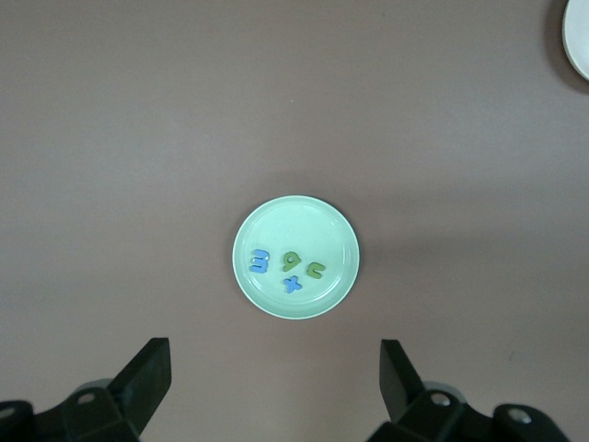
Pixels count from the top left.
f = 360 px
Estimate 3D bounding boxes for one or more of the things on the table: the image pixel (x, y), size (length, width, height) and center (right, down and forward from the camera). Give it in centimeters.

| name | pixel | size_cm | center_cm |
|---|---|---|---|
| mint green plate | [295, 257] | [19.6, 19.5, 1.8] | [0.3, 5.9, 57.9] |

